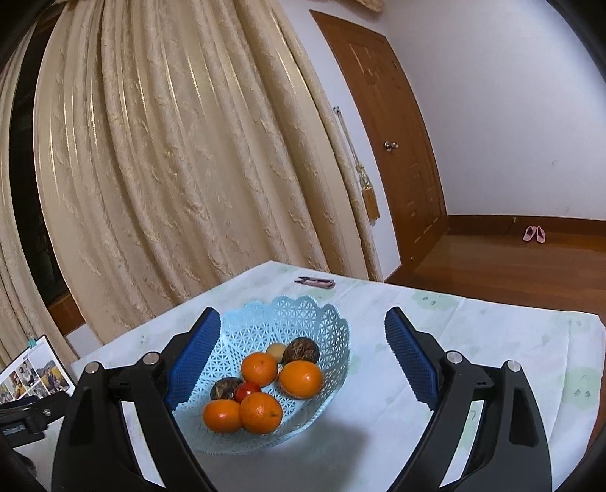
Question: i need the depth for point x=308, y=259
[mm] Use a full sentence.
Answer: Point x=308, y=259 is at a depth of 936 mm.

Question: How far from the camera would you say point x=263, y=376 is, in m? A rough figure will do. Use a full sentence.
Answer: In this image, the depth of point x=263, y=376 is roughly 0.21 m.

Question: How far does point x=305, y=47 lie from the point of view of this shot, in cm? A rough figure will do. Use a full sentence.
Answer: Point x=305, y=47 sits 100 cm from the camera.

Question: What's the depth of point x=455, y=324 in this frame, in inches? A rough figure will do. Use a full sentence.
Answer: Relative to the camera, point x=455, y=324 sits at a depth of 8 in.

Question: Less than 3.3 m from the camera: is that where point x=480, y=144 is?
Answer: Yes

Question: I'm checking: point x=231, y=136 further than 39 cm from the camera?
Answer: Yes

